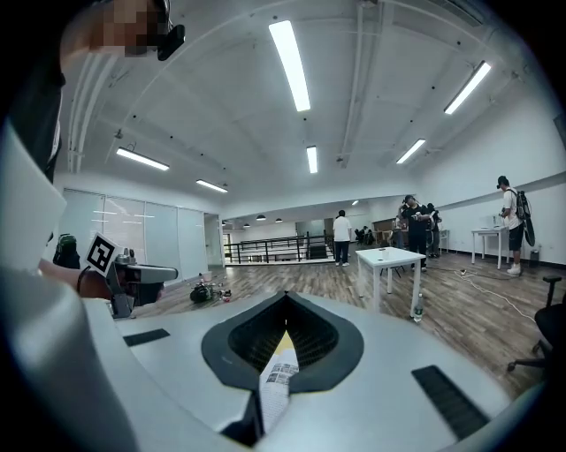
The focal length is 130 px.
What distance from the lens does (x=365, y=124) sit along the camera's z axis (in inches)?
95.55

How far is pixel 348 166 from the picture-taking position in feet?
14.475

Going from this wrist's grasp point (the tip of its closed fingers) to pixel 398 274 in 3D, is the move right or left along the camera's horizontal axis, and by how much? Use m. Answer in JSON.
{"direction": "right", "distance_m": 2.340}

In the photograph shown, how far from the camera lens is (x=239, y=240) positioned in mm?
6098

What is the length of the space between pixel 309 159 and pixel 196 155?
3.238 metres

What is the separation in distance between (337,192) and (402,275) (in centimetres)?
334.3

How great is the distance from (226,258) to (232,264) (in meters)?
0.533

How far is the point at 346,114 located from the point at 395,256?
9.709 ft

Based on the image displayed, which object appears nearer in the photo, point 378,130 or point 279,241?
point 378,130

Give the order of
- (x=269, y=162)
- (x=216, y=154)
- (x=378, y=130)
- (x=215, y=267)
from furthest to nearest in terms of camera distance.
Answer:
(x=215, y=267), (x=269, y=162), (x=216, y=154), (x=378, y=130)

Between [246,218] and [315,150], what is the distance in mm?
4468

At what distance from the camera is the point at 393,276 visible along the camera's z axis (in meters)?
2.304

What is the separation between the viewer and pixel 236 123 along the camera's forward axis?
2457 millimetres

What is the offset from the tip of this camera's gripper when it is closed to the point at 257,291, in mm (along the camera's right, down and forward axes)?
(-594, 1268, 2527)

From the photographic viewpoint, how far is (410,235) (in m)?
2.268

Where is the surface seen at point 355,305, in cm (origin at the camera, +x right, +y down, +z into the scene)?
(100.4, 111.4, 165.8)

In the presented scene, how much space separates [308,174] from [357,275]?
3.793 m

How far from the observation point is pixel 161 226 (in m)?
3.047

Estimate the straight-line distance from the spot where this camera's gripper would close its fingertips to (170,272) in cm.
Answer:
26.8

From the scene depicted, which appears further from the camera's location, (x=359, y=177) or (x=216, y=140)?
(x=359, y=177)

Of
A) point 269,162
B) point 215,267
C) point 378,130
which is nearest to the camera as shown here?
point 378,130

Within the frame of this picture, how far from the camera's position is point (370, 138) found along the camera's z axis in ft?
9.396

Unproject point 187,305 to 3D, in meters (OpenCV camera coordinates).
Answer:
(-1.865, 1.430, 1.976)

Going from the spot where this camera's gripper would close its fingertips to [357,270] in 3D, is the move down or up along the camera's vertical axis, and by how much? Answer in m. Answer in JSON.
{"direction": "down", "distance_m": 1.026}

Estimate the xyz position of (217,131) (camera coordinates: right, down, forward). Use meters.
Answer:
(-1.644, -2.339, 2.603)

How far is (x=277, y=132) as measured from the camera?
290.1 cm
